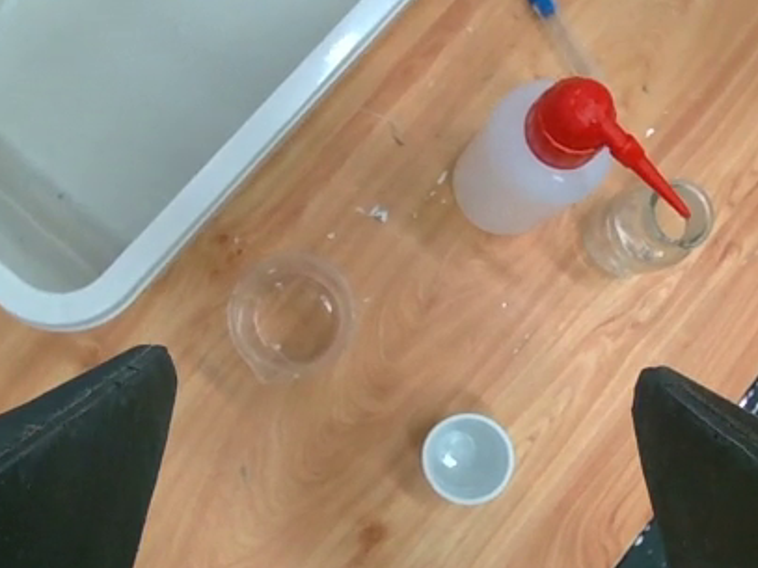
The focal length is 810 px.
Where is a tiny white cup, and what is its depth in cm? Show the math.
Pixel: (468, 449)
Edges: (423, 459), (514, 459)
Span in pixels = 514 - 423 = 91 px
Real span ≈ 4.6 cm
Depth = focal length × real span / span in pixels = 810 × 4.6 / 91 = 40.9 cm
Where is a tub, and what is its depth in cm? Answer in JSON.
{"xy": [45, 6], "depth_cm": 43.2}
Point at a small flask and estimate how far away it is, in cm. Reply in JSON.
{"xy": [637, 239], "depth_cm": 40.5}
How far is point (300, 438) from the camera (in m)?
0.429
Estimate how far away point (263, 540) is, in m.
0.422
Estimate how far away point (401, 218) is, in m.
0.446
